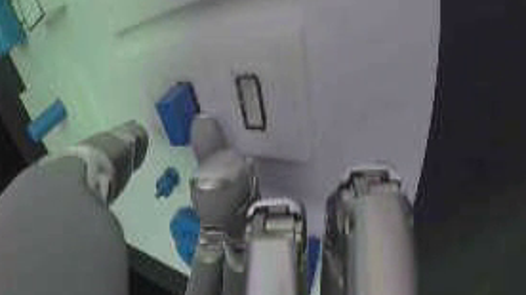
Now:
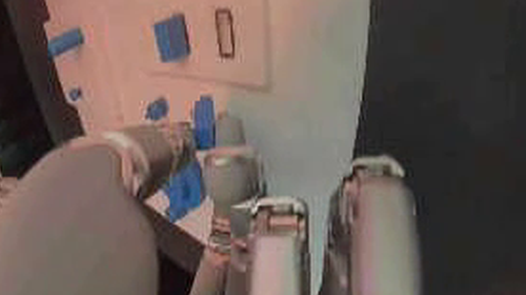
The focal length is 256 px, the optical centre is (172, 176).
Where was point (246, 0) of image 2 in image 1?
[278, 59]
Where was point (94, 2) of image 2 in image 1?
[72, 72]
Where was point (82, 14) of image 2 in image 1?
[62, 87]
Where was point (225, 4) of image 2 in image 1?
[249, 67]
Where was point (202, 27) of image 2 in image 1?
[219, 96]
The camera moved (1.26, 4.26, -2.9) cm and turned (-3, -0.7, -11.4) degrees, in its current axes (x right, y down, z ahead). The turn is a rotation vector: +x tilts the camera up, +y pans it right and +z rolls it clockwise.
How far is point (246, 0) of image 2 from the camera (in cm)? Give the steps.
Match in image 1: (278, 59)
Lens distortion: too large to triangulate
Depth by eye ≈ 12.4 cm
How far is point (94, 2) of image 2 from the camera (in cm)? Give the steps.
Match in image 1: (72, 72)
Lens distortion: too large to triangulate
Depth by eye ≈ 22.9 cm
